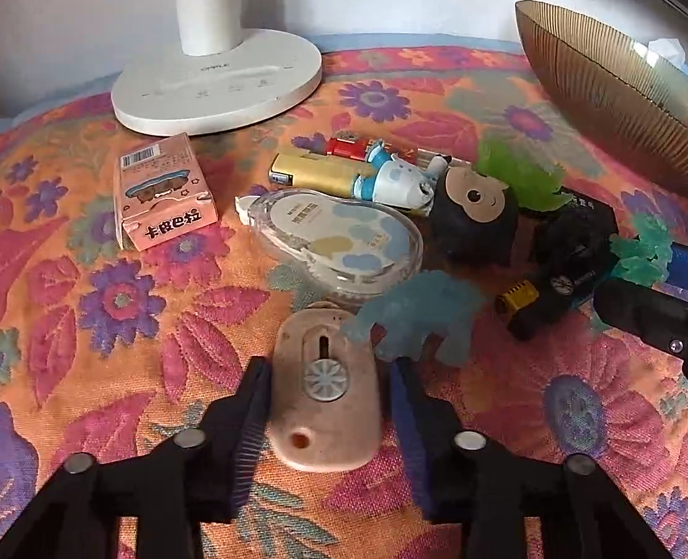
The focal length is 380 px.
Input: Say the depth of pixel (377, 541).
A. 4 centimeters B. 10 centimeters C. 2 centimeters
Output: B
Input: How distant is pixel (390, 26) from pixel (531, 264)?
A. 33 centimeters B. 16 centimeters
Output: A
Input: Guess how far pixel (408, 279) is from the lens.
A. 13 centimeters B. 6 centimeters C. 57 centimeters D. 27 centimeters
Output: A
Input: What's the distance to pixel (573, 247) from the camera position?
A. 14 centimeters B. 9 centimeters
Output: A
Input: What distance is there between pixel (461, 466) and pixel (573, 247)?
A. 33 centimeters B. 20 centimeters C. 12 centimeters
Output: C
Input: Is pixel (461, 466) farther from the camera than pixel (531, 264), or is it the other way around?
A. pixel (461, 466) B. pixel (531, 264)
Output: B
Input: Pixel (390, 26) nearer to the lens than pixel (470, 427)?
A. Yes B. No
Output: B
